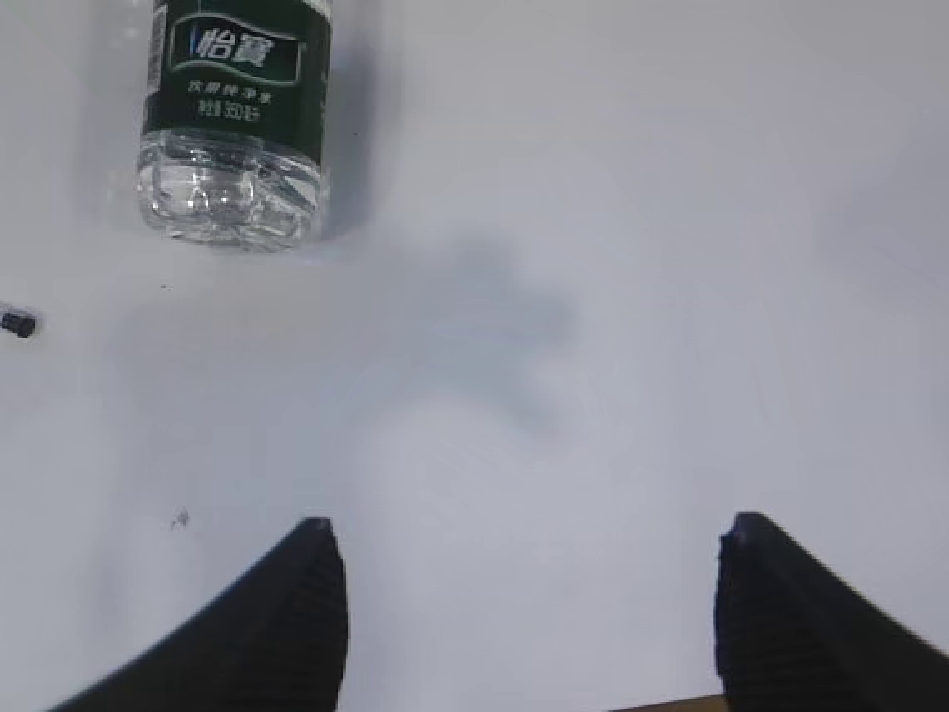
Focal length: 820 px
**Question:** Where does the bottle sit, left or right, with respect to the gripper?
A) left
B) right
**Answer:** A

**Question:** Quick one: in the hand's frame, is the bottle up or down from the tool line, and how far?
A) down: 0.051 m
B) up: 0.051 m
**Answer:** B

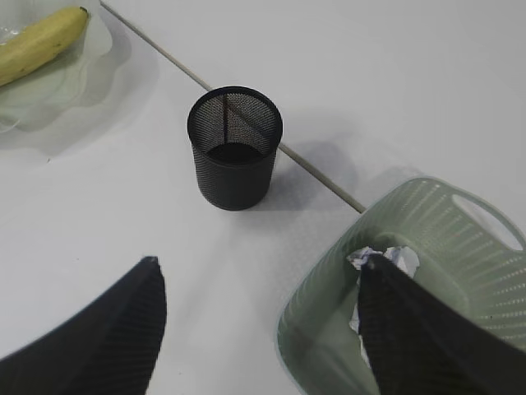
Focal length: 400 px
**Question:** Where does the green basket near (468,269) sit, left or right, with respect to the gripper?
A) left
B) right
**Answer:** B

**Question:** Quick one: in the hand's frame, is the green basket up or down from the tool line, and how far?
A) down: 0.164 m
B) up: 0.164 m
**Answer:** A

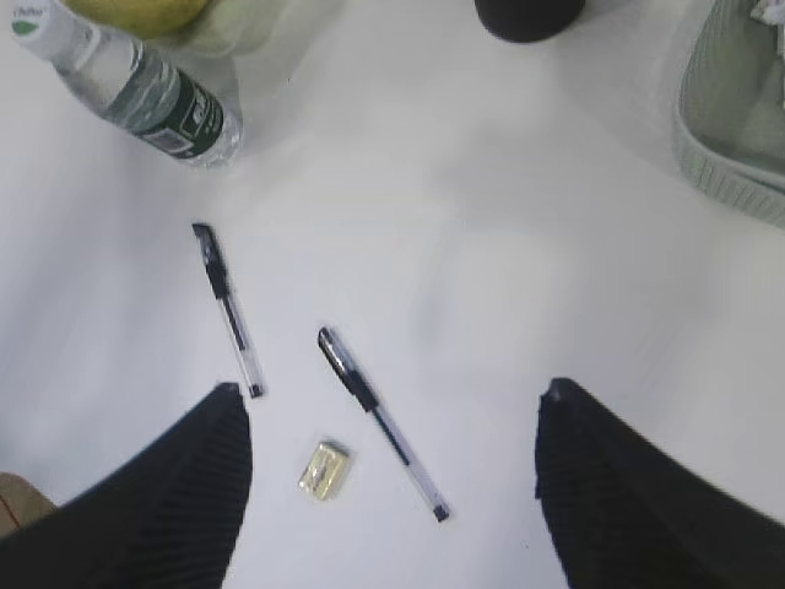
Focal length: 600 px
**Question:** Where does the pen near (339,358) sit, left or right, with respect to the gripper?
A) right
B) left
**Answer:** B

